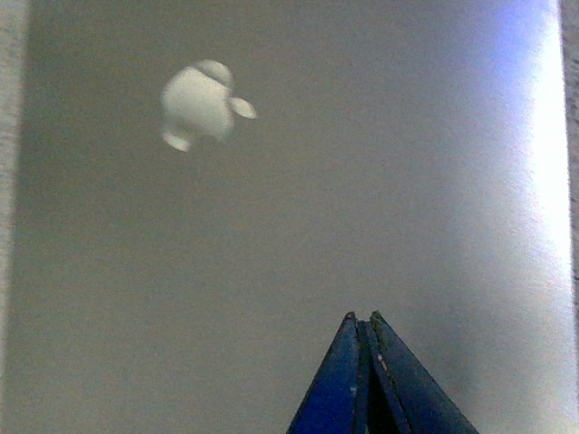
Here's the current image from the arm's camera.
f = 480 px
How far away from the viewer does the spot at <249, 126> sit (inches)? ~6.5 in
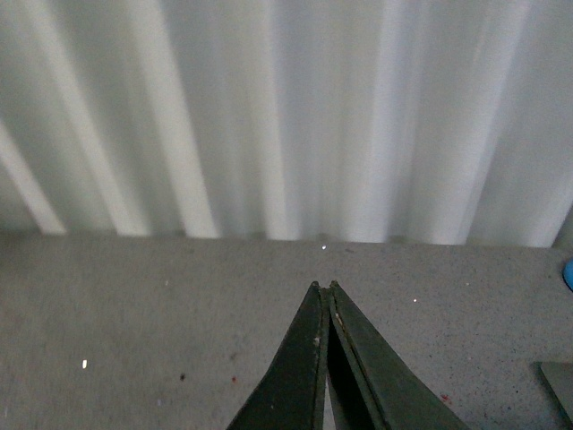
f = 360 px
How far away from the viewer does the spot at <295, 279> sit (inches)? ~22.6 in
